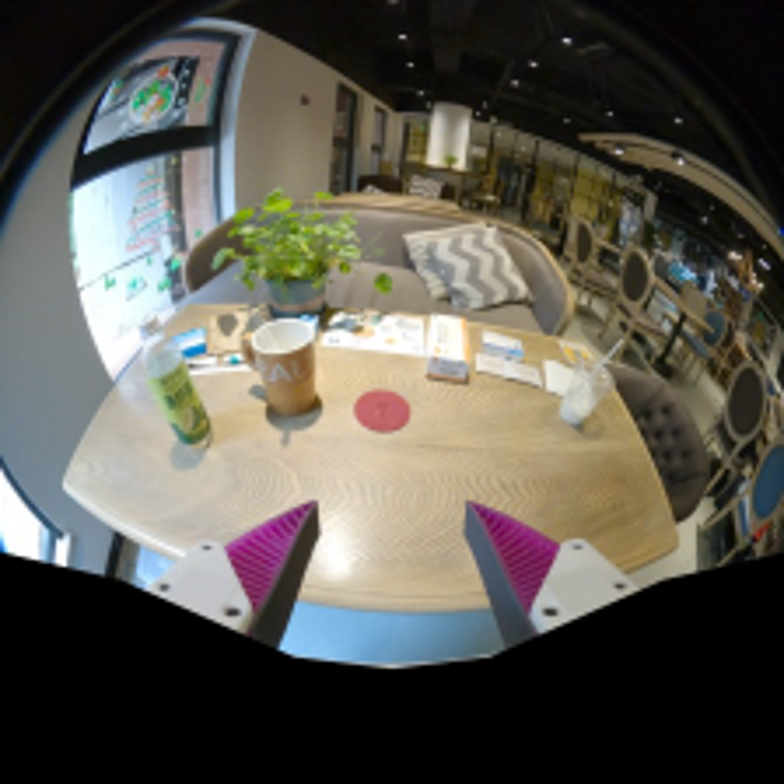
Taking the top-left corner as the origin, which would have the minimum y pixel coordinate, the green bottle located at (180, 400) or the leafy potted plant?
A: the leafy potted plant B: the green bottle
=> A
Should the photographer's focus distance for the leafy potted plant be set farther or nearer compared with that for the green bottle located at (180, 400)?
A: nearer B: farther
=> B
